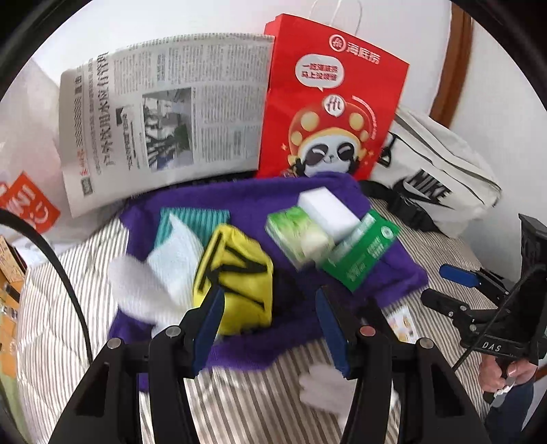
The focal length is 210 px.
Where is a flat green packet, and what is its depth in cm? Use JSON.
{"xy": [362, 253], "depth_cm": 25.0}
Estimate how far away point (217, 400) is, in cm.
14.1
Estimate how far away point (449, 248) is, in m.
0.320
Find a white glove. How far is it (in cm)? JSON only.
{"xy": [161, 273], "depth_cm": 18.7}
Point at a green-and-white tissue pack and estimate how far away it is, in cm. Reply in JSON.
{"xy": [297, 236], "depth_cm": 24.4}
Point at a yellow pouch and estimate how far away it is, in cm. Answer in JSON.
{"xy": [236, 277], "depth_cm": 18.7}
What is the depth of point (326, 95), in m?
0.239
